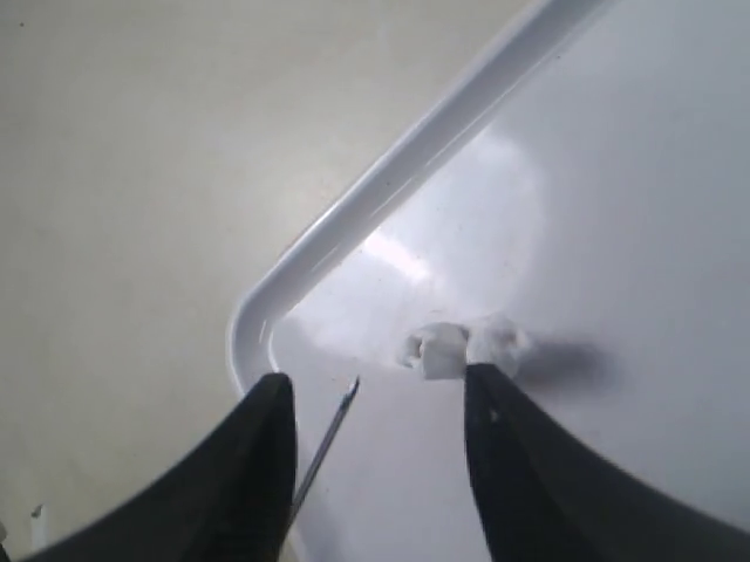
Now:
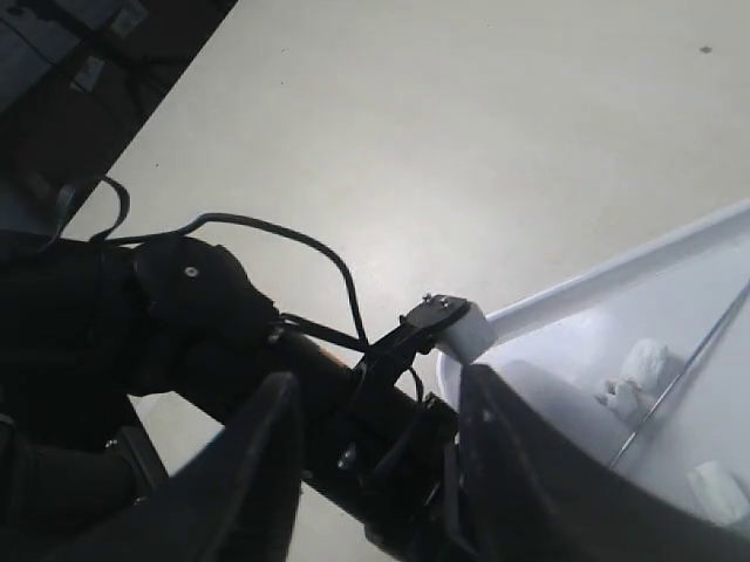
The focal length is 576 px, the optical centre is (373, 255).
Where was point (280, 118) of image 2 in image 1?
[28, 69]
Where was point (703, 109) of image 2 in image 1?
out of view
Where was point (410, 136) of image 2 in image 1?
[154, 39]
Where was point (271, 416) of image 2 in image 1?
on the gripper
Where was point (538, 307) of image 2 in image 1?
[326, 235]
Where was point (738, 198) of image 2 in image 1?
out of view
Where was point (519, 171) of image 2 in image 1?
[277, 42]
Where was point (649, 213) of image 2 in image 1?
[439, 47]
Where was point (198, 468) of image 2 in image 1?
on the gripper
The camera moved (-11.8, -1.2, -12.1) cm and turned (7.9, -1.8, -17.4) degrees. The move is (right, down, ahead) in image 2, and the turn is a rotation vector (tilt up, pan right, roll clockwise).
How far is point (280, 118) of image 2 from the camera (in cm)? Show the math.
Match in image 1: (28, 69)
Lens distortion: small
Without the rotation = (28, 69) rotated by (-7.9, 1.8, 17.4) degrees = (121, 70)
Disparity in x = 121 - 280 = -159 px
Pixels from centre = 121 - 373 = -252 px
Depth = (focal length * move right - pixels from centre * move ahead) / disparity = (576 * (-11.8) - (-252) * (-12.1)) / (-159) = (-6796.8 - 3049.2) / (-159) = -9846 / (-159) = 61.9 cm
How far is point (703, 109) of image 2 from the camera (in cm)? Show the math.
Match in image 1: out of view, so can't triangulate
Estimated depth ≈ 37.0 cm
